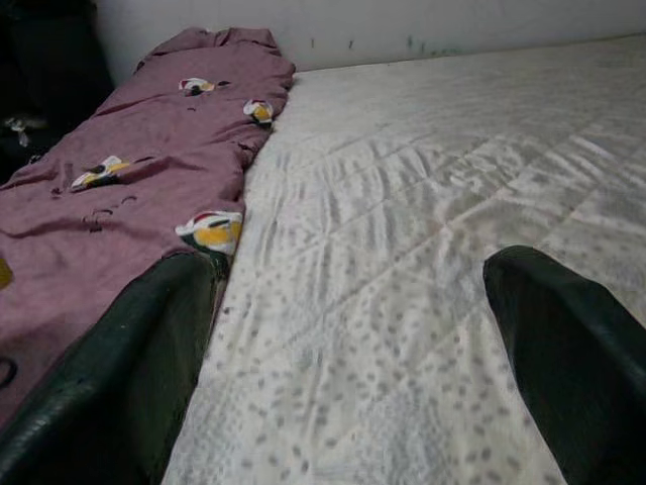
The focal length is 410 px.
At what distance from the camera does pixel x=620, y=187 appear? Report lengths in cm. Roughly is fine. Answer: 52
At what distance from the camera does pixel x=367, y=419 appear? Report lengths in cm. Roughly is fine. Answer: 29
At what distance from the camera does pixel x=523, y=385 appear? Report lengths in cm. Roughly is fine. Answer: 9
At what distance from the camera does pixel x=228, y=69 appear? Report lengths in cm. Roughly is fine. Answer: 114
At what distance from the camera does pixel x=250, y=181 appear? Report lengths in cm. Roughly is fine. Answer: 66
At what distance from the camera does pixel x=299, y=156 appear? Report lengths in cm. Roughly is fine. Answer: 72
